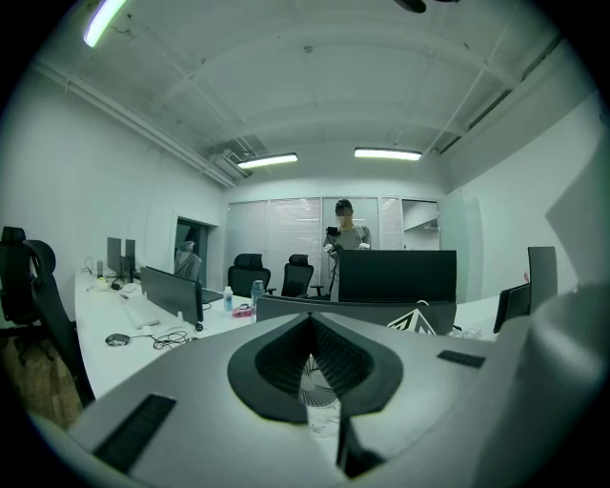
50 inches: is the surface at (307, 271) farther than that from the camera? Yes
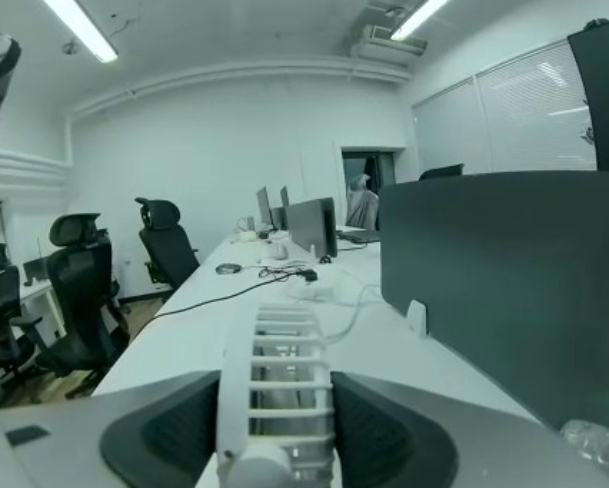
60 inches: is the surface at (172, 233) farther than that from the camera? No
